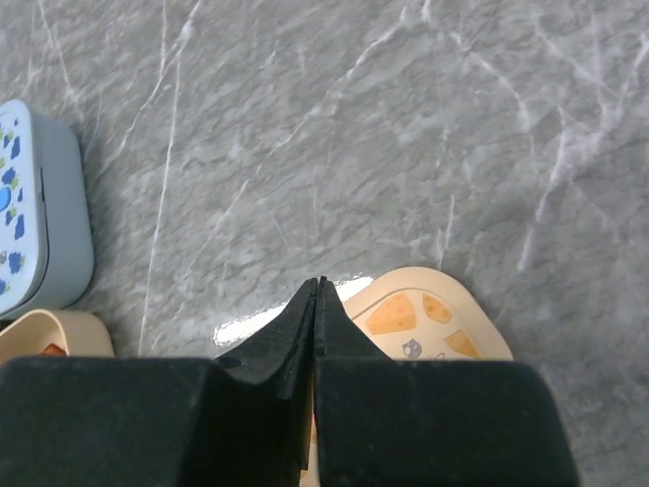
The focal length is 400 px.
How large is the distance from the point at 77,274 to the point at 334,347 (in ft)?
1.07

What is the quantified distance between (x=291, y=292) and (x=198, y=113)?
0.18 m

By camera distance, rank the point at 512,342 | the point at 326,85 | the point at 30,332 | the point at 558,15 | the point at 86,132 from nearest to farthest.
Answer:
the point at 512,342
the point at 558,15
the point at 326,85
the point at 30,332
the point at 86,132

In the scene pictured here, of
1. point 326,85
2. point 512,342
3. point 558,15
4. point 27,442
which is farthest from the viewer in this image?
point 326,85

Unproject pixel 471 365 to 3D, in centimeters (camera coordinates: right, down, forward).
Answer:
(1.2, 1.1, 3.4)

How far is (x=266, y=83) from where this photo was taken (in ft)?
1.02

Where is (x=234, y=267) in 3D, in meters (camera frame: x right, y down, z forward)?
(-0.072, 0.019, 0.293)

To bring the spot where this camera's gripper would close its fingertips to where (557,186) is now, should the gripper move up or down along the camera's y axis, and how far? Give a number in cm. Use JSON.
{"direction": "up", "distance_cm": 4.9}

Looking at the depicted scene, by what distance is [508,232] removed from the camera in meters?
0.23

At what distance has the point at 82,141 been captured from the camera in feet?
1.27

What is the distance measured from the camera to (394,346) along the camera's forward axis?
0.23m

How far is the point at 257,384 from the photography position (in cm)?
4.1

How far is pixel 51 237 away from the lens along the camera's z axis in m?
0.31

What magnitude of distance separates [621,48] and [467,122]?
0.09m

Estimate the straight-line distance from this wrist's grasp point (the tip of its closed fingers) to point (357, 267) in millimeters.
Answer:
110

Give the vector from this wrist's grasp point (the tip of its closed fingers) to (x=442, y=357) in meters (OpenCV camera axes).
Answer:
(0.067, 0.047, 0.074)

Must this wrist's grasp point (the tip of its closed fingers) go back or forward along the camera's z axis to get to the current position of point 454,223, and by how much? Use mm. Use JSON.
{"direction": "forward", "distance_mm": 89}

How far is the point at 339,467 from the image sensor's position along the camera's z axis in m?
0.03

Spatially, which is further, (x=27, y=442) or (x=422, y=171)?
(x=422, y=171)

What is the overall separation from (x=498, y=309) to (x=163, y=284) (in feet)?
0.81

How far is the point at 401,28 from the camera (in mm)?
275

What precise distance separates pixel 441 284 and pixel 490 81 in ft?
0.42

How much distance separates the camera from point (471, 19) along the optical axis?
0.26 meters

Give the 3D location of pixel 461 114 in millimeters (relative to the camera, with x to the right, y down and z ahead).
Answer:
(81, -79, 248)

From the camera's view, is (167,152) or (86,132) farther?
(86,132)

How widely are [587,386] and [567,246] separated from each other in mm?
72
